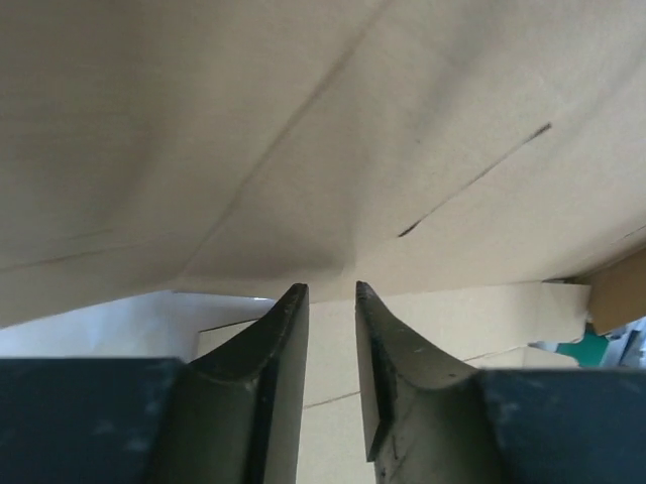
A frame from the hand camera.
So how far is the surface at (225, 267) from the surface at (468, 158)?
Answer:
about 9.5 cm
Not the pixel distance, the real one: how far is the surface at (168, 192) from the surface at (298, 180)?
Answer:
about 3.6 cm
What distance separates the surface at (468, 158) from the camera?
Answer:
about 13.6 cm
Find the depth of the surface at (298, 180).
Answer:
about 11.7 cm
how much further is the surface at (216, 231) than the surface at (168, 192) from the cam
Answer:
about 2.2 cm
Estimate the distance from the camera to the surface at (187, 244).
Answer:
about 12.7 cm
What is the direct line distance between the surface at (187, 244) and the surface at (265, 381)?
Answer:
about 7.6 cm
